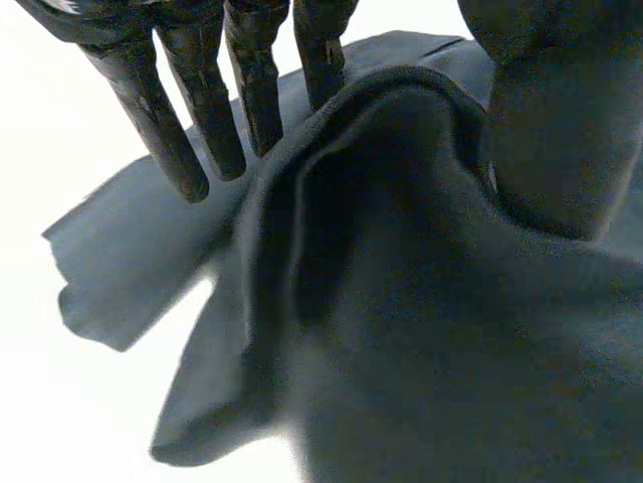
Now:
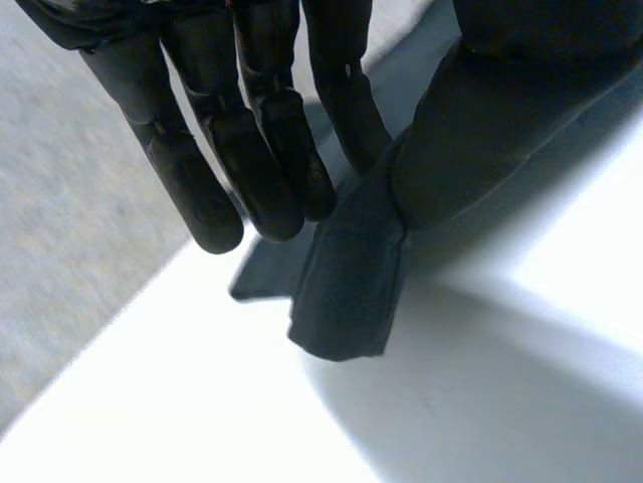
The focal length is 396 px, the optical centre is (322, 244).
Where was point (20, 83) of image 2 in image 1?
out of view
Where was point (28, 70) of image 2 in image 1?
out of view
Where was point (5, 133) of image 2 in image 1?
out of view
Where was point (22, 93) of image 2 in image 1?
out of view
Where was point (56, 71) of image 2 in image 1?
out of view
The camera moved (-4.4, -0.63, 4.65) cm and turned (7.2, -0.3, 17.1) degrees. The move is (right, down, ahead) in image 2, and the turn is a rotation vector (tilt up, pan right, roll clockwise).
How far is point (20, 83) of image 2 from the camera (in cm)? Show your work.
Same point in image 1: out of view, so can't triangulate
Depth by eye ≈ 48.1 cm
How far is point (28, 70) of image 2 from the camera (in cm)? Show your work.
Same point in image 1: out of view, so can't triangulate
Depth by eye ≈ 48.3 cm
